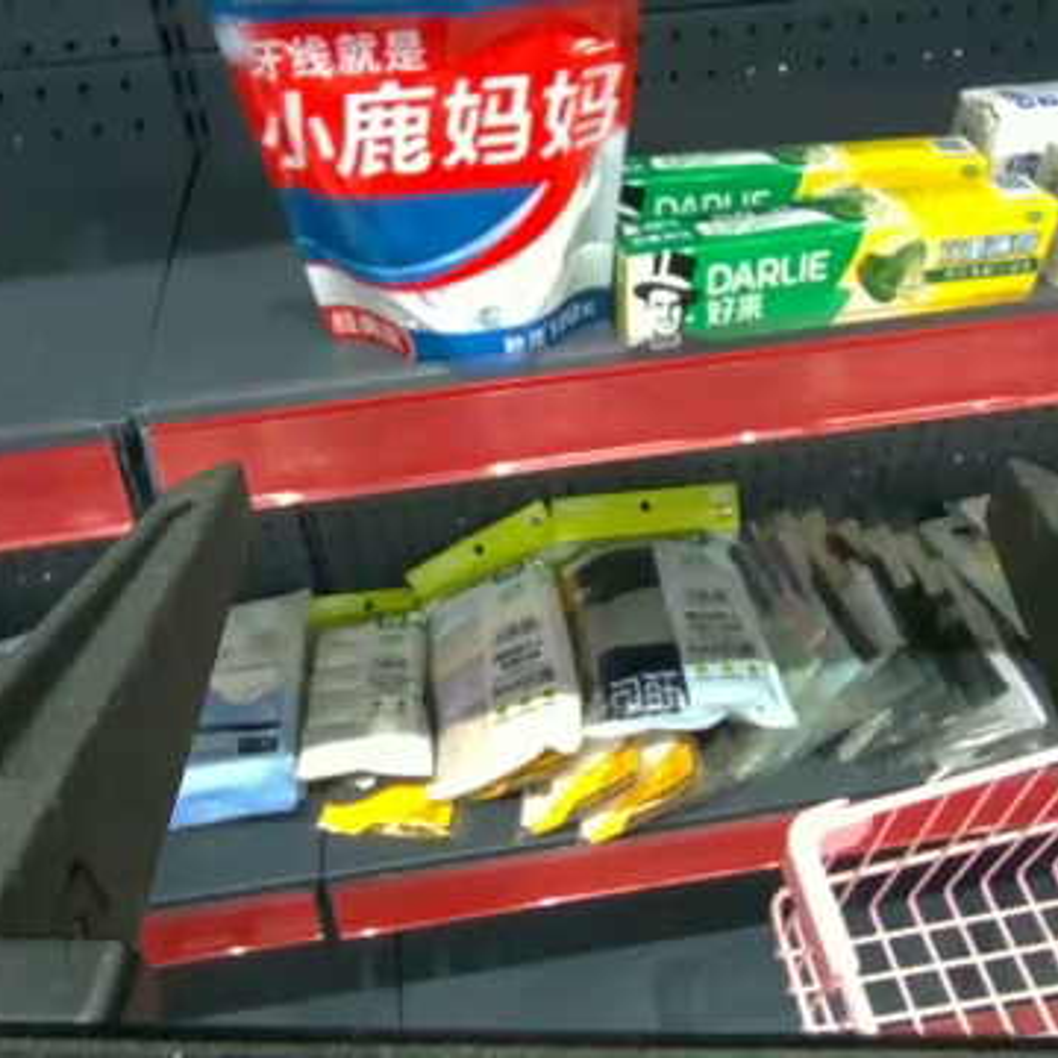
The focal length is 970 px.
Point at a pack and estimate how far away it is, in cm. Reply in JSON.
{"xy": [436, 113], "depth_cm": 34.6}
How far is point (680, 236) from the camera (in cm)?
39.0
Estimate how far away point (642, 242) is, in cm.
38.8
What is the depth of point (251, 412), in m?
0.392
